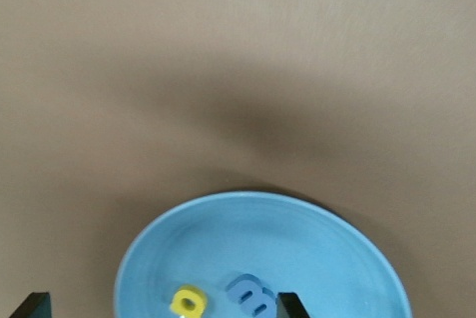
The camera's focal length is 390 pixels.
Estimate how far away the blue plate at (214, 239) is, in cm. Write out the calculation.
Physical size ≈ 18.8 cm
Edge pixels: (115, 290), (404, 290)
Apparent size = 404 - 115 = 289 px
Distance from the camera = focal length × physical size / apparent size = 390 × 18.8 / 289 = 25.4 cm
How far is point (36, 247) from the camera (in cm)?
31.2
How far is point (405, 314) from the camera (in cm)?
23.6
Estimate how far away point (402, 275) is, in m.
0.253
